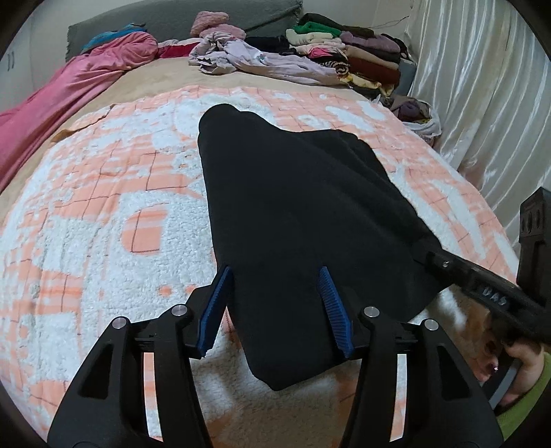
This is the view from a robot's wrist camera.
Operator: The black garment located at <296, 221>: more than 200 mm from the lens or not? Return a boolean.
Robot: false
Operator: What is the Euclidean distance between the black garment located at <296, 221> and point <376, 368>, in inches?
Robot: around 4.6 in
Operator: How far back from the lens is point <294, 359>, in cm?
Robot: around 9.7 cm
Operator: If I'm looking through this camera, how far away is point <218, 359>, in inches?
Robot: around 4.6 in
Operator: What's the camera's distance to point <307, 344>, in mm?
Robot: around 103 mm
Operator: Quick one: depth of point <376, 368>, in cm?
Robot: around 4.7 cm
